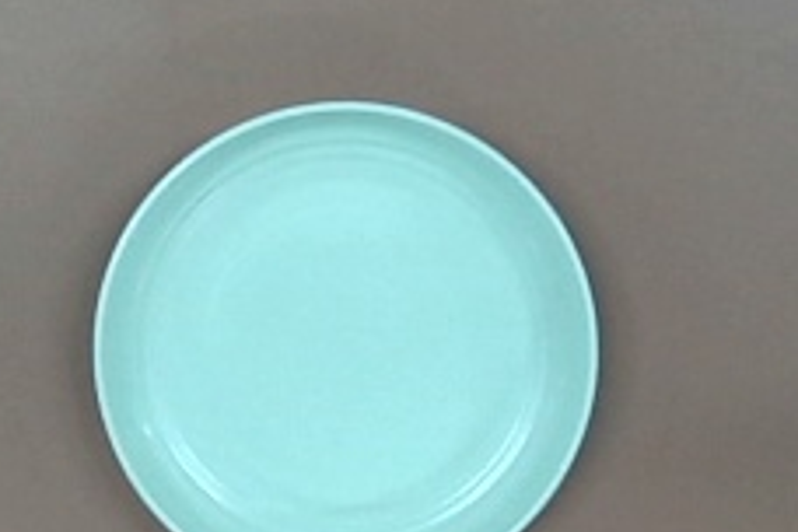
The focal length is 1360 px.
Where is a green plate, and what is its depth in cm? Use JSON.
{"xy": [344, 351], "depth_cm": 55.4}
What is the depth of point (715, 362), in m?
0.557
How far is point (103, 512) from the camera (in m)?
0.573
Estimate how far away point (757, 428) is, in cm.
56.2
